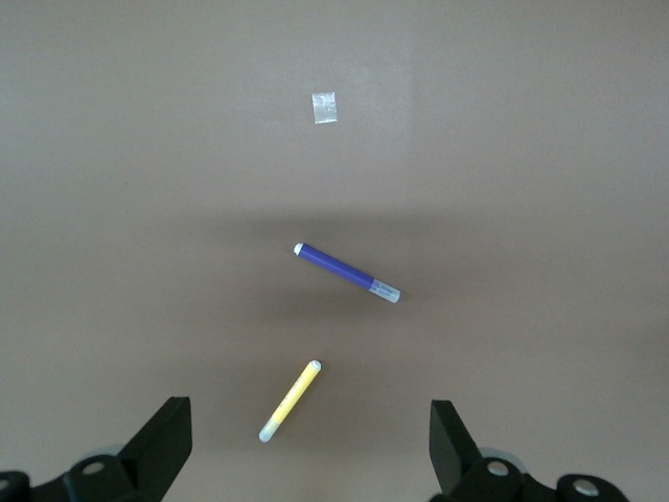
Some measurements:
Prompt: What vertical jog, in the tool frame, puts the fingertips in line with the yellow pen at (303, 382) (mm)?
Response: 123mm down

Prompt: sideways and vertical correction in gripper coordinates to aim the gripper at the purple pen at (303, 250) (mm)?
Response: 29mm left; 42mm up

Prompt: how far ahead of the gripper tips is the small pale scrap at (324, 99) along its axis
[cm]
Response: 27.7cm

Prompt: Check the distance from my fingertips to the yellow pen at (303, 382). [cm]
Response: 34.9cm

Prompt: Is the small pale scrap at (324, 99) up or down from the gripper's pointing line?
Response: up

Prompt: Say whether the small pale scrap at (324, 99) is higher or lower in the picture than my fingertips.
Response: higher

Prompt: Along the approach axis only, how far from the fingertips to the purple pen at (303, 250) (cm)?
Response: 30.1cm

